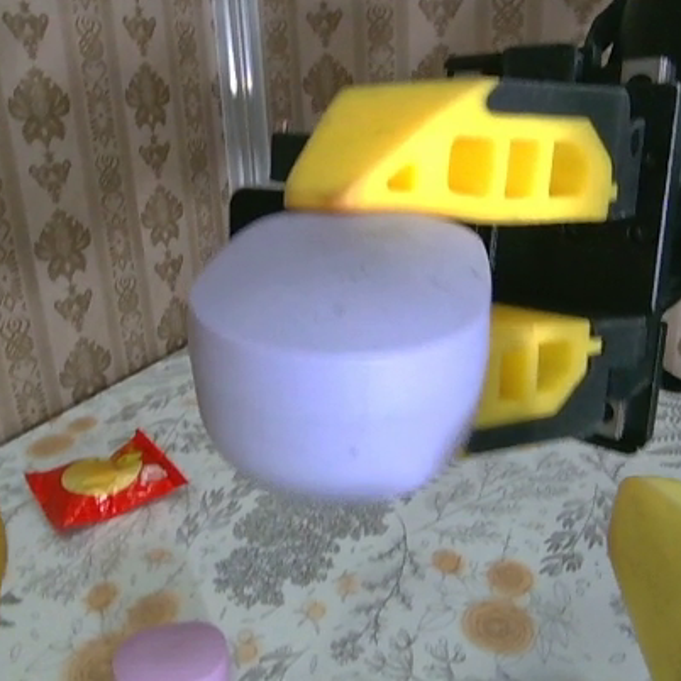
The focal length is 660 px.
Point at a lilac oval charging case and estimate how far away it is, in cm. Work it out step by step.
Location: (190, 651)
Edge pixels: (117, 651), (227, 651)
Size in the image = 227 - 117 = 110 px
Physical size ≈ 5.7 cm
Depth = focal length · physical size / size in the image = 660 · 5.7 / 110 = 34.2 cm
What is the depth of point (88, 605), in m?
0.407
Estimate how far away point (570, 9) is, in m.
0.623
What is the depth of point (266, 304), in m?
0.082
